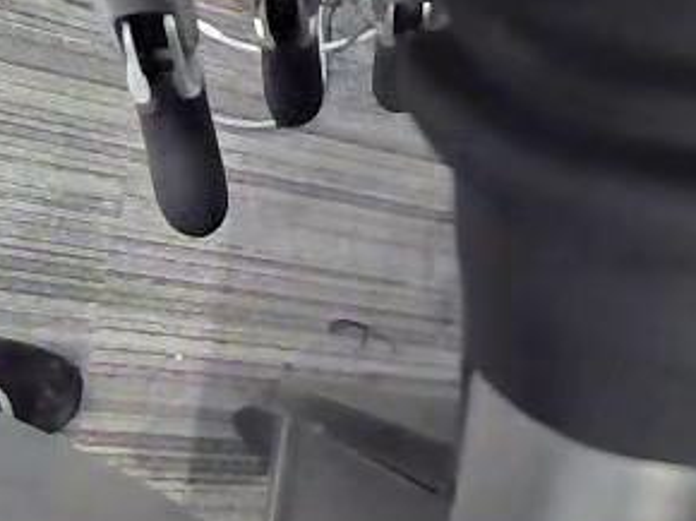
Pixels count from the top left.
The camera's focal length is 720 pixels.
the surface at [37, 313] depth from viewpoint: 55.6 cm.
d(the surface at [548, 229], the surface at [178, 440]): 56.8 cm.
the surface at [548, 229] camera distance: 6.2 cm.
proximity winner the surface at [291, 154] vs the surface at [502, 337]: The surface at [502, 337].
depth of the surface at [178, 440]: 59.1 cm.
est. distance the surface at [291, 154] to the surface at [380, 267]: 12.7 cm.
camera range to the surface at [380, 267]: 65.0 cm.
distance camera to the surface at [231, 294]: 60.4 cm.
